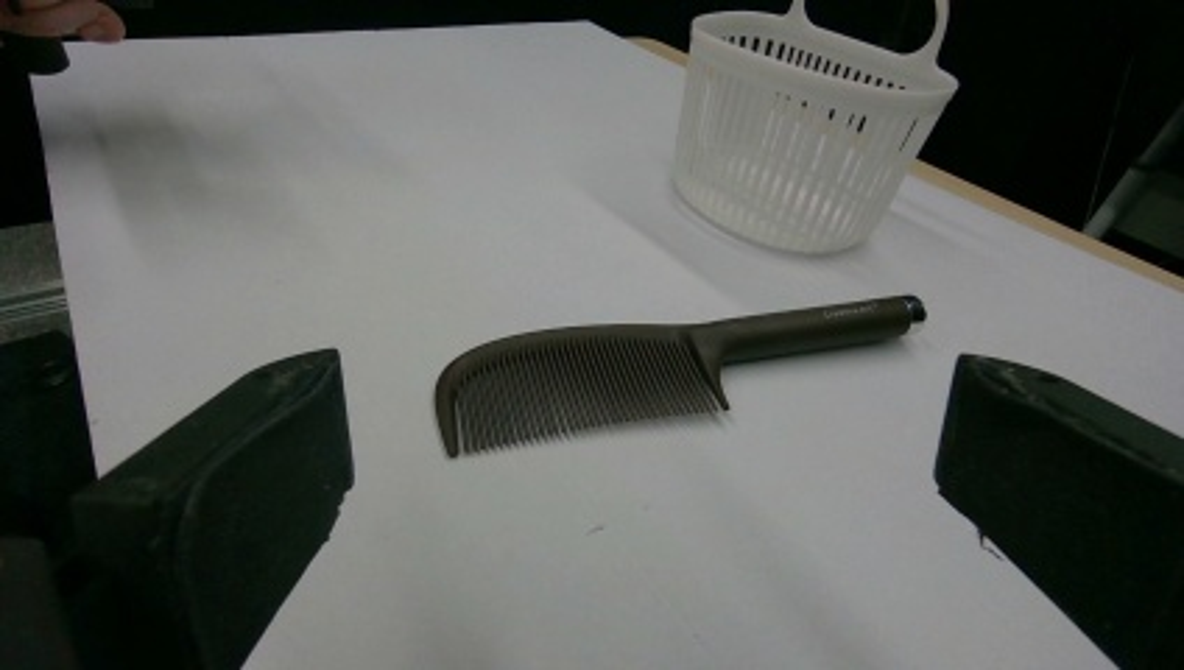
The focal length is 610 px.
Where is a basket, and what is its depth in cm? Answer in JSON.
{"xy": [814, 132], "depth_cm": 28.7}
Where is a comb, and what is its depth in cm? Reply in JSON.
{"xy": [601, 372], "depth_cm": 23.4}
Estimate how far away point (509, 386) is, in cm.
22.7
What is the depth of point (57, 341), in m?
0.237
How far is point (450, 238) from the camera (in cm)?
30.9
